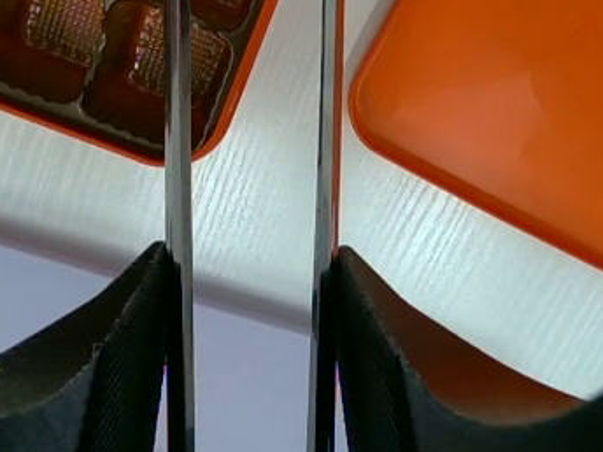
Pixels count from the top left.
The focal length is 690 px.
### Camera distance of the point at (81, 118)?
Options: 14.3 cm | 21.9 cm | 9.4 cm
21.9 cm

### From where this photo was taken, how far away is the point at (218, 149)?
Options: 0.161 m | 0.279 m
0.279 m

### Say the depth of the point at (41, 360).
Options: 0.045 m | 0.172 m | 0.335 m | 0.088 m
0.088 m

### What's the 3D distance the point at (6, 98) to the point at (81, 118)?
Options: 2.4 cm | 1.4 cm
2.4 cm

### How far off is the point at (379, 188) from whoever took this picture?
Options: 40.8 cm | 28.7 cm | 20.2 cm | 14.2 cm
28.7 cm

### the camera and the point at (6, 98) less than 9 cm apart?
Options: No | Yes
No

